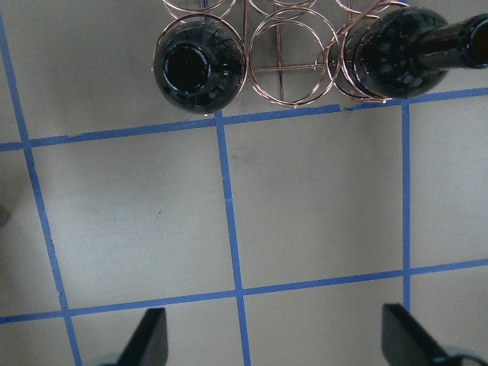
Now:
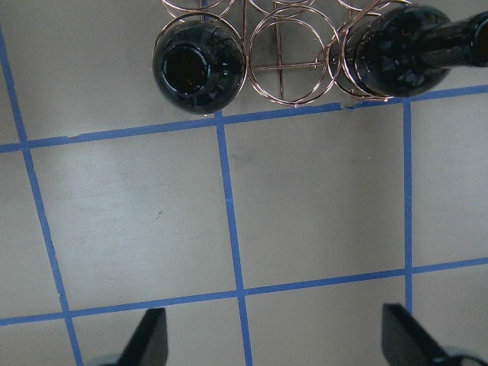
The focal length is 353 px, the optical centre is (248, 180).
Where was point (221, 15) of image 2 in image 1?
[222, 16]
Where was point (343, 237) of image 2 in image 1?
[342, 238]
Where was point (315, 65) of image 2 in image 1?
[314, 66]
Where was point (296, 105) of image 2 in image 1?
[295, 106]
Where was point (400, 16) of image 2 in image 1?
[399, 18]
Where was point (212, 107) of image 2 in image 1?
[212, 107]
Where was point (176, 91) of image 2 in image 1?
[177, 90]
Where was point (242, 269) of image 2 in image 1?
[241, 269]
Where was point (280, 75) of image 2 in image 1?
[280, 76]
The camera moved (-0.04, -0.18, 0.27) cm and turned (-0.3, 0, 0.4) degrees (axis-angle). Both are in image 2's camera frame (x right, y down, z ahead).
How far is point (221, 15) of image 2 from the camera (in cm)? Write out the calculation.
Match in image 1: (222, 16)
Lens distortion: small
With the camera's turn undone = (222, 16) rotated by (0.3, 0, -0.4) degrees = (221, 14)
Shift in y = 14 - 15 = -1 px, too small to triangulate
Depth by eye ≈ 41.1 cm
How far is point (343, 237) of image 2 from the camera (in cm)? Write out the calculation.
Match in image 1: (342, 238)
Lens distortion: small
With the camera's turn undone = (342, 238) rotated by (0.3, 0, -0.4) degrees = (342, 235)
Shift in y = 235 - 237 = -2 px, too small to triangulate
Depth by eye ≈ 48.1 cm
